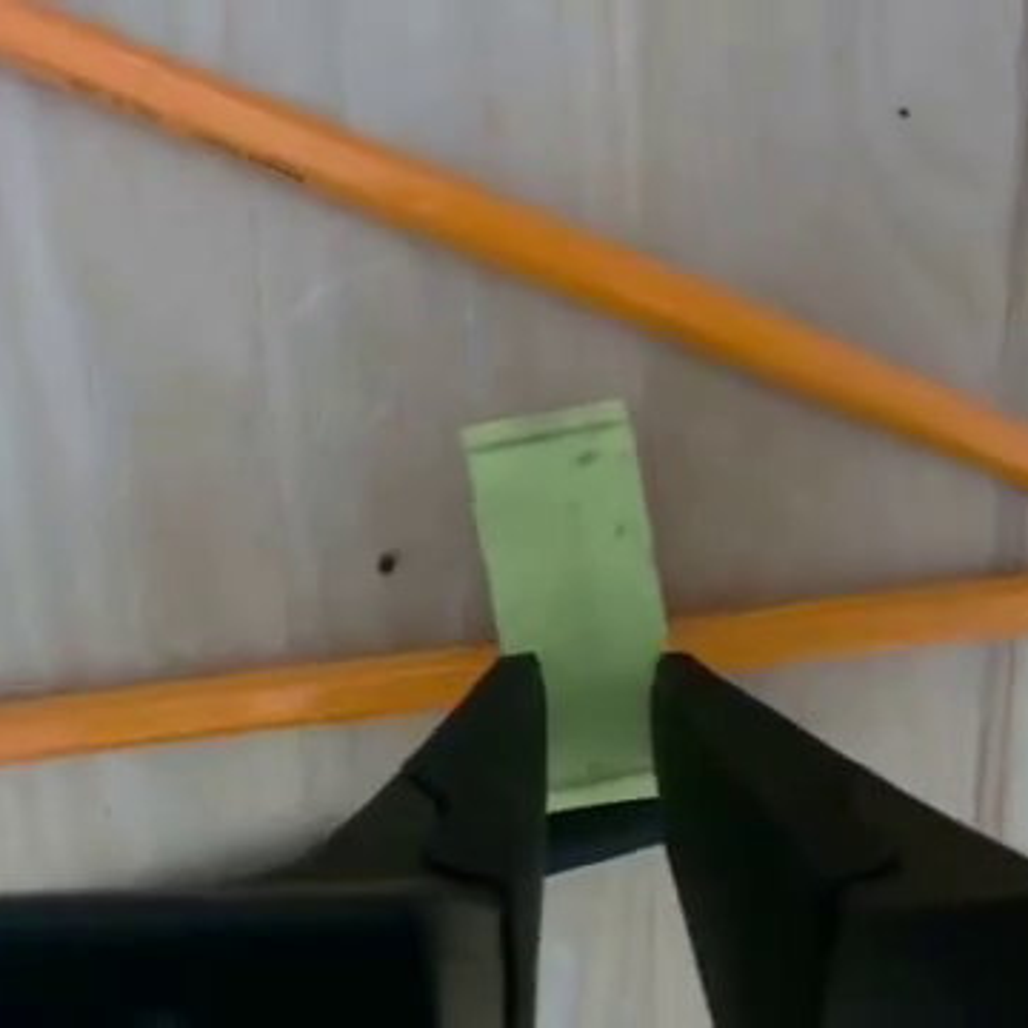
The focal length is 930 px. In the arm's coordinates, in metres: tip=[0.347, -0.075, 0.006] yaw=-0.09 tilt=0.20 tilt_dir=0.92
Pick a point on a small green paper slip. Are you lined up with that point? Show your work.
Small green paper slip: pixel (563, 529)
Where the gripper would land: (592, 684)
Gap right in the image ~ -0.004 m
Gap up in the image ~ 0.020 m
Image right, in the arm's axes = (cos(yaw), sin(yaw)) = (cos(-0.09), sin(-0.09)) = (0.996, -0.090)
Image up, in the arm's axes = (-sin(yaw), cos(yaw)) = (0.090, 0.996)
Move = gap right * image right + gap up * image up = -0.004 * (0.996, -0.090) + 0.020 * (0.090, 0.996) = (-0.002, 0.020) m
New position = tip + move = (0.347, -0.075) + (-0.002, 0.020) = (0.345, -0.055) m
Distance to move = sqrt((-0.002)**2 + 0.020**2) = 0.02010 m
Lined up (within 0.02 m)? 0.02010 >= 0.02, so no
